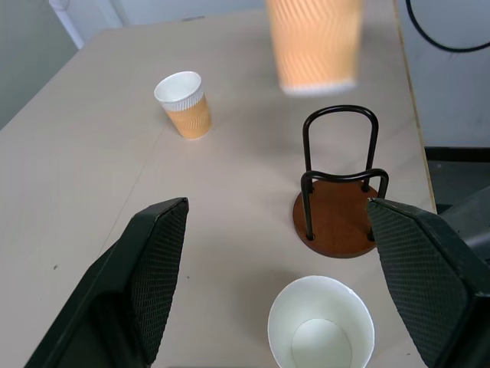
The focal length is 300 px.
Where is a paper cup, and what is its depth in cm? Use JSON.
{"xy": [320, 327], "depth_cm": 27.5}
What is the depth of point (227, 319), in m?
0.307
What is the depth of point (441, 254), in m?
0.065
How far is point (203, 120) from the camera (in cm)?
46.5
